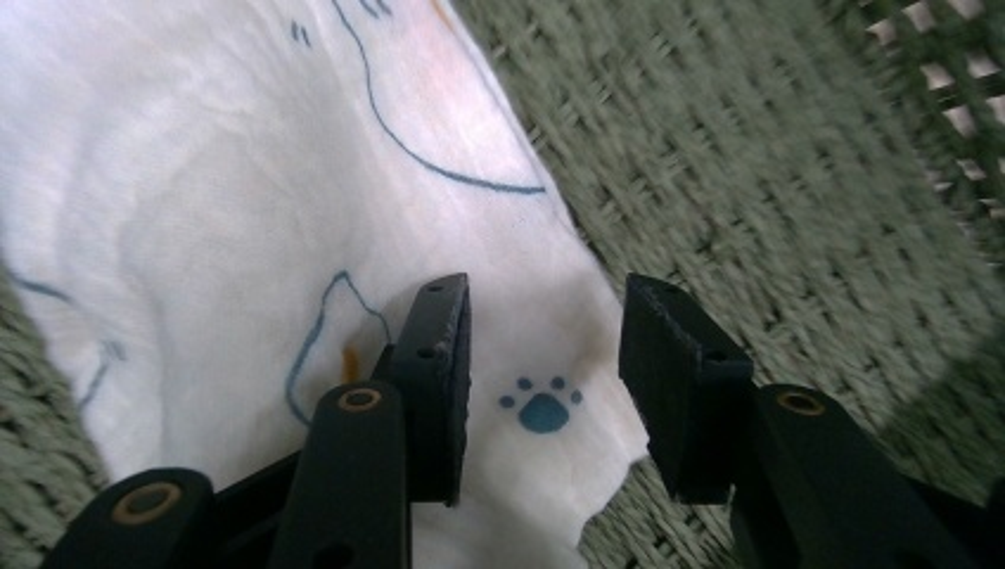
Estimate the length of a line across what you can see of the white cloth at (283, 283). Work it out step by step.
True span ≈ 13.8 cm
Opposite edges: (17, 283), (605, 283)
Span in the image = 605 − 17 = 588 px
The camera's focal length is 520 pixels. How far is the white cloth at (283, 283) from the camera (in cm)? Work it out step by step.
Distance from the camera = focal length × true span / span in the image = 520 × 13.8 / 588 = 12.2 cm
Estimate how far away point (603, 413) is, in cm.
13.6
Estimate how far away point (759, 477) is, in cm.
6.7
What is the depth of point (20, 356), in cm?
11.9
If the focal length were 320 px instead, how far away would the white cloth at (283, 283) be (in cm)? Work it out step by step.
Distance from the camera = focal length × true span / span in the image = 320 × 13.8 / 588 = 7.5 cm
